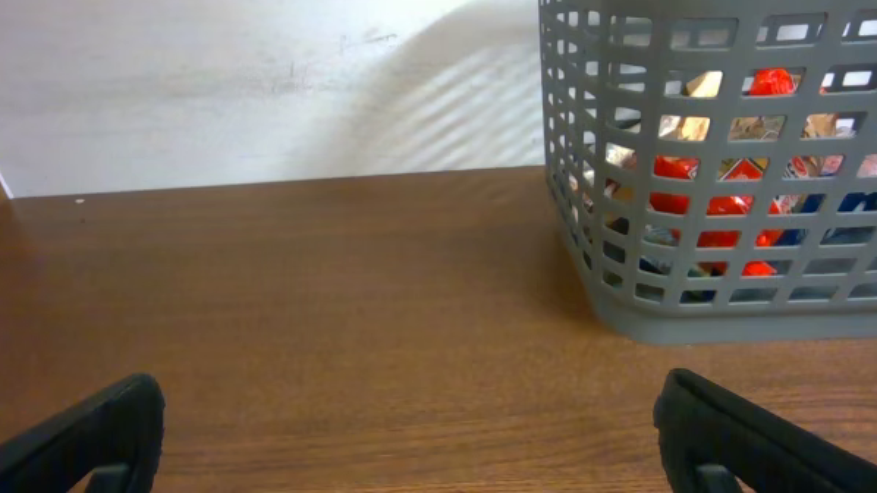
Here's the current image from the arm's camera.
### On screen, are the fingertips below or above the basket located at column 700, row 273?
below

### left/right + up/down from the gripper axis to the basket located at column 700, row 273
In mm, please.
right by 173mm, down by 84mm

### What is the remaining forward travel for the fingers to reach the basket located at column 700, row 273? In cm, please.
18.6cm

